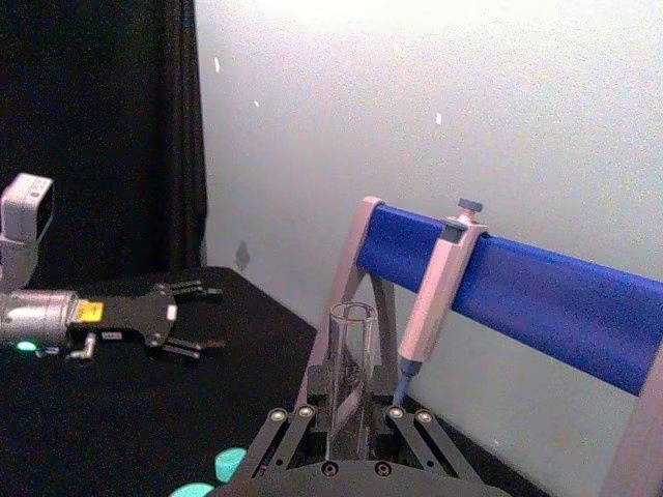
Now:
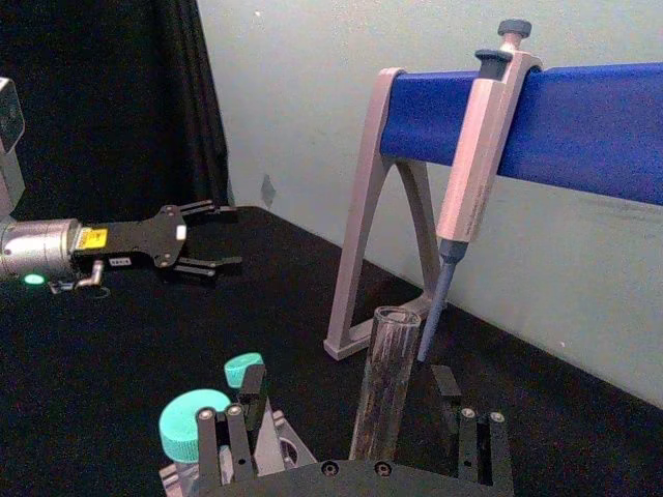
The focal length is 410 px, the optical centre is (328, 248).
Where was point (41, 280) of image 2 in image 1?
[34, 347]
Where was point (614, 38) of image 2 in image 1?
[543, 207]
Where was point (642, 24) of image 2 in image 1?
[562, 202]
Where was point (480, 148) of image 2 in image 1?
[438, 290]
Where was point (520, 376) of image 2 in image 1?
hidden
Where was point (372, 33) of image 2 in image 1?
[357, 150]
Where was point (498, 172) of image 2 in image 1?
[452, 307]
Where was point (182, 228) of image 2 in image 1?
[173, 308]
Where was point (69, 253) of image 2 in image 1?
[66, 325]
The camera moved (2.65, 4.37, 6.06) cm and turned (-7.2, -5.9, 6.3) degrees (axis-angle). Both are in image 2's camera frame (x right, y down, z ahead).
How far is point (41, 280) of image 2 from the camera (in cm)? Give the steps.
Match in image 1: (34, 347)
Lens distortion: small
Without the rotation = (34, 347) rotated by (7.2, 5.9, -6.3) degrees = (109, 316)
Shift in x = 109 - 41 = 68 px
Pixels from centre = 109 - 328 = -219 px
Depth = (focal length × move right - pixels from centre × move ahead) / shift = (410 × 2.65 - (-219) × 6.06) / 68 = (1086.5 - (-1327.14)) / 68 = 2413.64 / 68 = 35.5 cm
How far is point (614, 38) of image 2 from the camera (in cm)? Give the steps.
Match in image 1: (543, 207)
Lens distortion: small
Without the rotation = (543, 207) rotated by (7.2, 5.9, -6.3) degrees = (597, 122)
Shift in y = 122 - 38 = 84 px
Pixels from centre = 122 - 248 = -126 px
Depth = (focal length × move down - pixels from centre × move ahead) / shift = (410 × 4.37 - (-126) × 6.06) / 84 = (1791.7 - (-763.56)) / 84 = 2555.26 / 84 = 30.4 cm
